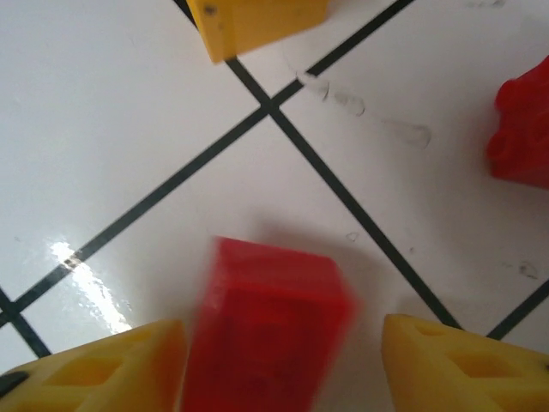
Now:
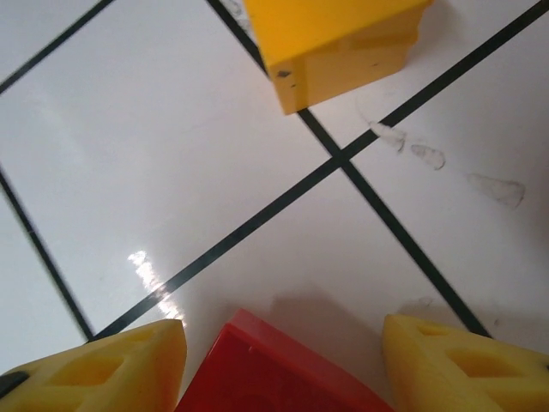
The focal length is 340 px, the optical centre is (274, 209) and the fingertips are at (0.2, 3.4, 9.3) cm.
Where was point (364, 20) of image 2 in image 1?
out of view
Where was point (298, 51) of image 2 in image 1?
out of view
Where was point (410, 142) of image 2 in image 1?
[333, 90]
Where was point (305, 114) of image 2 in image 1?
[234, 64]
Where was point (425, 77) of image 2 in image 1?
[346, 30]
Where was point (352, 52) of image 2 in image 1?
[276, 2]
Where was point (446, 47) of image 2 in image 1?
[364, 2]
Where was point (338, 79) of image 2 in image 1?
[264, 25]
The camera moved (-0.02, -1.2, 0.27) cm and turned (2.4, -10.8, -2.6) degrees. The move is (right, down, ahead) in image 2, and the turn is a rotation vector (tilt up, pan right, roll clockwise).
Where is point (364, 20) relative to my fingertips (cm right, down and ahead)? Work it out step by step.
Same point in image 1: out of view, so can't triangulate
Depth: about 7.5 cm
Right of the camera = (x - centre x) * depth / focal length = (364 - 274) * 7.5 / 340 = 2.0 cm
Down from the camera = (y - centre y) * depth / focal length = (20 - 209) * 7.5 / 340 = -4.2 cm
Offset = (right, down, depth) - fingertips = (2.0, -4.2, 7.5) - (0.2, 3.4, 9.3) = (1.8, -7.6, -1.8) cm
If I closed now, would that point be between the fingertips? no
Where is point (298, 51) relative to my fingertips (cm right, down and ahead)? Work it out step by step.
Same point in image 1: out of view, so can't triangulate
Depth: about 7.7 cm
Right of the camera = (x - centre x) * depth / focal length = (298 - 274) * 7.7 / 340 = 0.5 cm
Down from the camera = (y - centre y) * depth / focal length = (51 - 209) * 7.7 / 340 = -3.6 cm
Offset = (right, down, depth) - fingertips = (0.5, -3.6, 7.7) - (0.2, 3.4, 9.3) = (0.3, -7.0, -1.6) cm
If I closed now, would that point be between the fingertips? no
